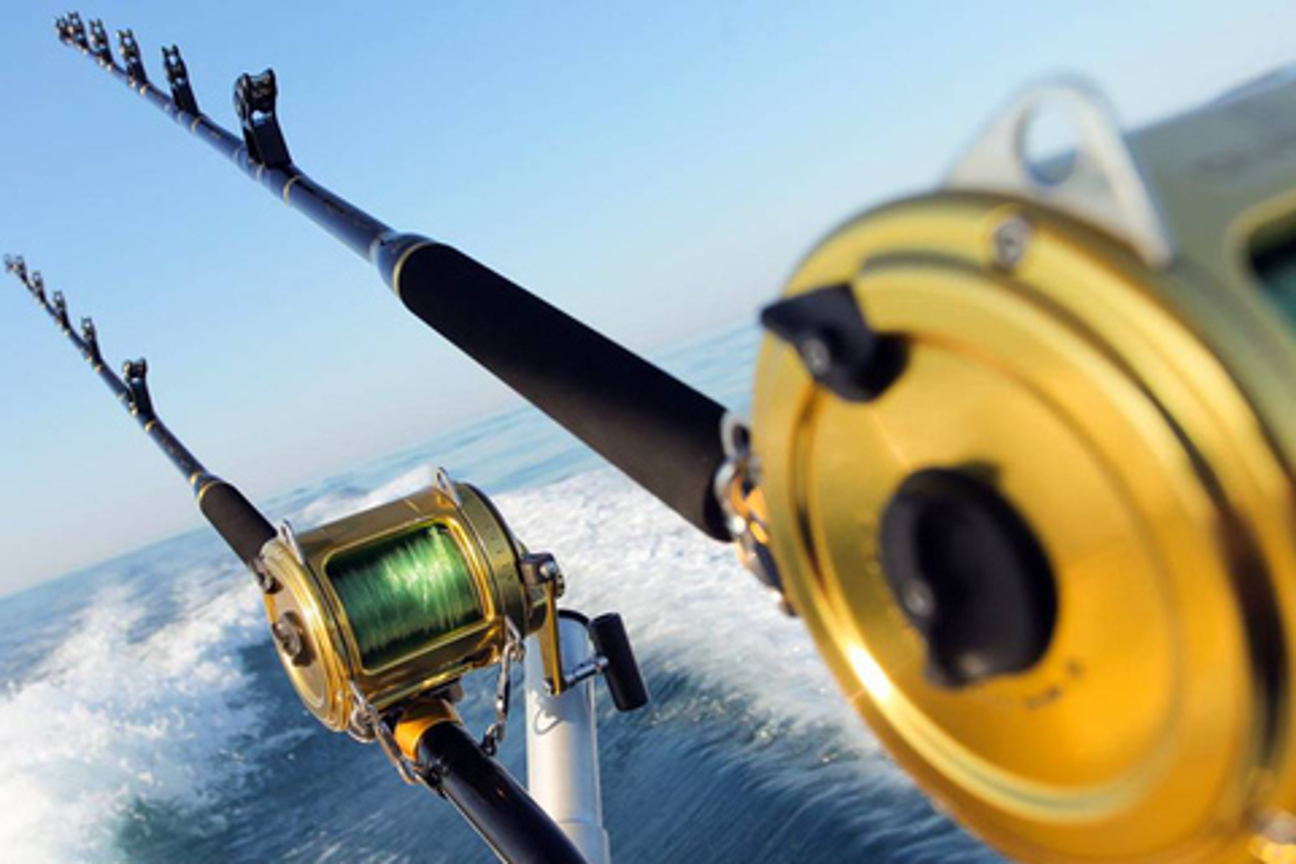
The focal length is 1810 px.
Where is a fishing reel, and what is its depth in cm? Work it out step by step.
Pixel: (419, 611)
Endpoints: (263, 598), (622, 627)
Size in the image = sqrt((622 - 263)**2 + (627 - 598)**2) = 360 px
Real size ~ 18.5 cm
Distance = focal length * real size / size in the image = 1810 * 18.5 / 360 = 93.0 cm
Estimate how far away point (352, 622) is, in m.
0.908
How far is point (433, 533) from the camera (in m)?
0.944
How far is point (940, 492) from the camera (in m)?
0.499
